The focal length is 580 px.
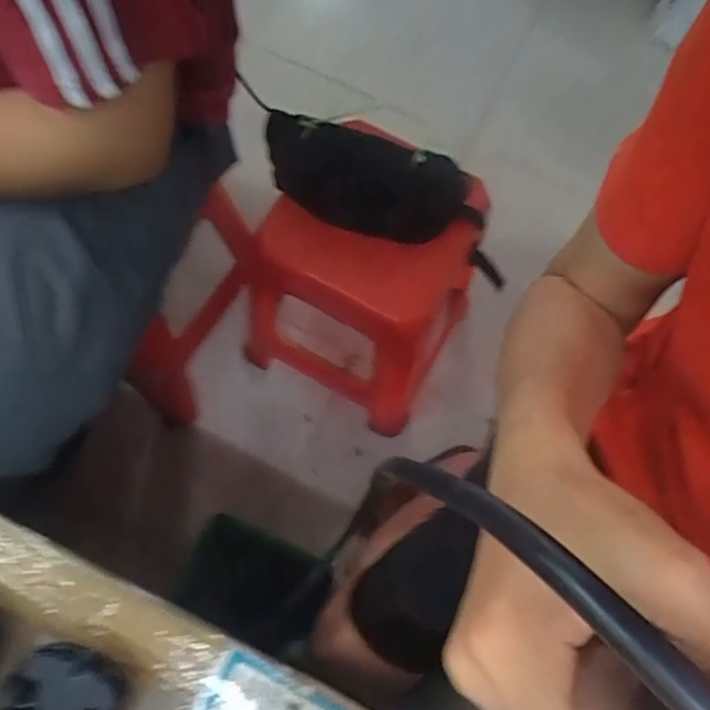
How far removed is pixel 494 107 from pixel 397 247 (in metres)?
0.85

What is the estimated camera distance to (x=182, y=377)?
40.10 inches

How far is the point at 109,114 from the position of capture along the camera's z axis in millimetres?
398

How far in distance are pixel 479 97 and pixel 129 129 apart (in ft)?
3.94

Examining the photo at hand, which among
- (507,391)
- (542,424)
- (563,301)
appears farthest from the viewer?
(563,301)

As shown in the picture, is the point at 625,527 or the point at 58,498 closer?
the point at 625,527

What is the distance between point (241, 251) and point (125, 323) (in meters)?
0.47

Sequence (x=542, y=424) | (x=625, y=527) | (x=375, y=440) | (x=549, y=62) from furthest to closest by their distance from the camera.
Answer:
(x=549, y=62) → (x=375, y=440) → (x=542, y=424) → (x=625, y=527)

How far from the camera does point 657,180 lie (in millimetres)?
322

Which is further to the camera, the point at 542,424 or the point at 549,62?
the point at 549,62

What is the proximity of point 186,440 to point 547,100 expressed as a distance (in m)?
1.22

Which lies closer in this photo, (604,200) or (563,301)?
(604,200)

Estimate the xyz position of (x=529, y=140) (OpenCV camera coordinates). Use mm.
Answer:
(450, -554, 1492)

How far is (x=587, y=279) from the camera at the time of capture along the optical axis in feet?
1.27

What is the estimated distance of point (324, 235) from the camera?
76.0 cm

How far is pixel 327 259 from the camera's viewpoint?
0.75 meters

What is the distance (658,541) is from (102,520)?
1.00m

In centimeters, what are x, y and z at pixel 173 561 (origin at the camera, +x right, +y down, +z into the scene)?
(-32.3, 36.8, 103.0)

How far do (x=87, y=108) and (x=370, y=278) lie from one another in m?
0.42

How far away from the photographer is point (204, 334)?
100.1 cm

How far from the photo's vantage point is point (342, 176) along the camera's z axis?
28.59 inches

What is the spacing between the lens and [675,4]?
137.3cm

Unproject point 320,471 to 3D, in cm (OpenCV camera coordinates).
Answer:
(-6.9, 23.0, 113.8)
